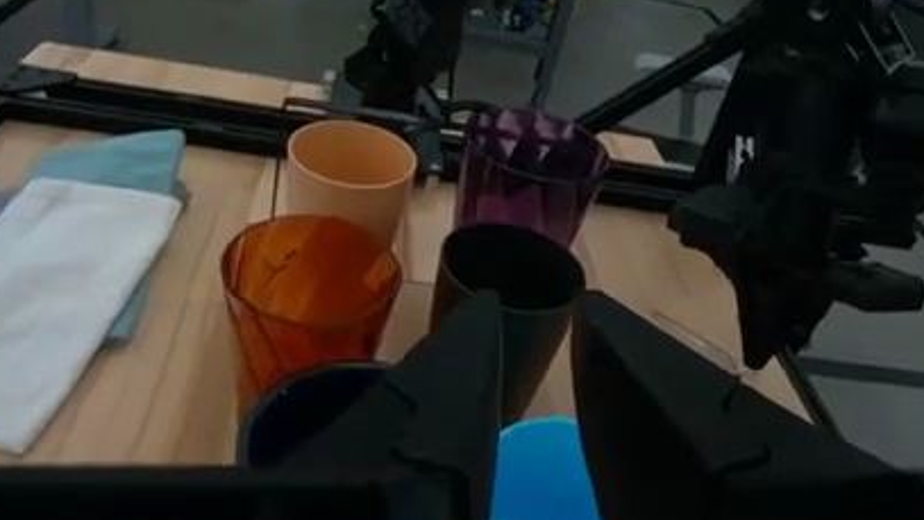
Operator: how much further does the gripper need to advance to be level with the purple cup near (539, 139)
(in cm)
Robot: Looks like 37.0cm.
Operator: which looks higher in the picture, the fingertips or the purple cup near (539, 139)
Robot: In the picture, the purple cup near (539, 139) appears higher than the fingertips.
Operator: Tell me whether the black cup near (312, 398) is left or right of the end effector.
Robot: Should be left.
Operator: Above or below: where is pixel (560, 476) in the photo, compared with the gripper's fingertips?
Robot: In the photo, pixel (560, 476) is below the gripper's fingertips.
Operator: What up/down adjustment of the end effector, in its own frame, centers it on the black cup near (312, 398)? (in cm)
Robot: The up/down move of the end effector in its own frame that lines it up with the black cup near (312, 398) is 14.9cm down.
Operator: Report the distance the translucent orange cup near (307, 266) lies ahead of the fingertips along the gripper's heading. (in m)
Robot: About 0.285m along the axis.
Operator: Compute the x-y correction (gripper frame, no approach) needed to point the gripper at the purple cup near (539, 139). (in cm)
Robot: It's 2.6cm right and 6.9cm down in the gripper's frame.
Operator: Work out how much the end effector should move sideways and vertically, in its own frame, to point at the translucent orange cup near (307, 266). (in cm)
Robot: Shift 11.0cm left and 12.1cm down.
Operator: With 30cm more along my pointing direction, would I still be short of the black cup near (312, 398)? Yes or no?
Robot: no
